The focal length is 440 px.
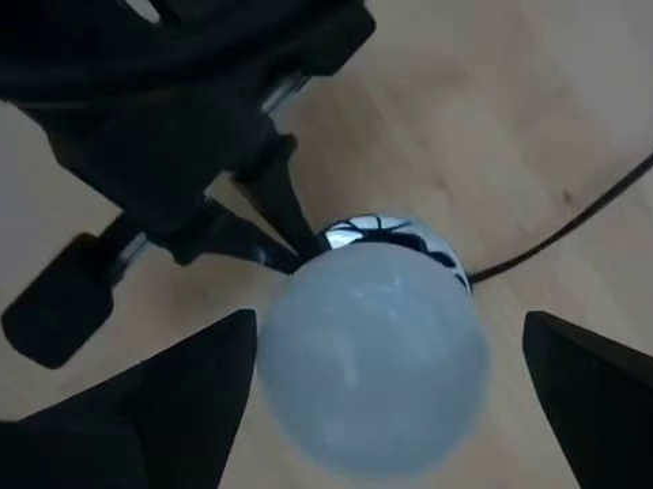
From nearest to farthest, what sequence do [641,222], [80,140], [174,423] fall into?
1. [174,423]
2. [80,140]
3. [641,222]

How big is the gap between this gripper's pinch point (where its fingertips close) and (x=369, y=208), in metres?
0.145

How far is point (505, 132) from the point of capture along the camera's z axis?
238mm

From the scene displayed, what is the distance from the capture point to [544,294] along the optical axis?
0.234m

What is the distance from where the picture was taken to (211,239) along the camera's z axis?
6.62 inches

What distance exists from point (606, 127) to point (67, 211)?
1.026ft

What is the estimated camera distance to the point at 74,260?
6.80 inches

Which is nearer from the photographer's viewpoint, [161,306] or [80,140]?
[80,140]

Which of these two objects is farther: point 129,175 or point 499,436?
point 499,436

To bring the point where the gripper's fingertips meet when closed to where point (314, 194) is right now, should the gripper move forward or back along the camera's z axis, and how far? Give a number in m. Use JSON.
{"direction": "forward", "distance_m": 0.144}

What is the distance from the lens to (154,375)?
0.071 meters

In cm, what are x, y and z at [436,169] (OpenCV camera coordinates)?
(6.1, -4.2, 24.3)

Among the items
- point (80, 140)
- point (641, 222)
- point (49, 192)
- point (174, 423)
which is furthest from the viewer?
point (49, 192)

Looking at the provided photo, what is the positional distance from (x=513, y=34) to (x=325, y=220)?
14.6 cm

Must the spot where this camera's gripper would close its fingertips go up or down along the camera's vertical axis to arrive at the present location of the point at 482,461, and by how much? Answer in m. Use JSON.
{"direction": "down", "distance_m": 0.102}

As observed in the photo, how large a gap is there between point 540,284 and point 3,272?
317 millimetres

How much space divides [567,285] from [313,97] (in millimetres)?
176

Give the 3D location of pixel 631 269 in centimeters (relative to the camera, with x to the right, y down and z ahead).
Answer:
(16.4, 1.3, 22.8)

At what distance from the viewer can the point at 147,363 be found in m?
0.077

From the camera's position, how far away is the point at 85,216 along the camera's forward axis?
27.0 centimetres

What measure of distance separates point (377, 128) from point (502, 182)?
0.247 feet

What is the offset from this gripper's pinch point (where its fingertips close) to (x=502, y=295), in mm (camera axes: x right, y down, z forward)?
(81, 9, 128)

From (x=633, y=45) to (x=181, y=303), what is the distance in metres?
0.289

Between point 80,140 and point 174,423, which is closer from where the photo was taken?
point 174,423

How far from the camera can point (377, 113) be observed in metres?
0.247

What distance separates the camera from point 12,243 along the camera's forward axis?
27.7 centimetres

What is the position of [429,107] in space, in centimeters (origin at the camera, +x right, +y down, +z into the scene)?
(5.7, -7.6, 24.3)
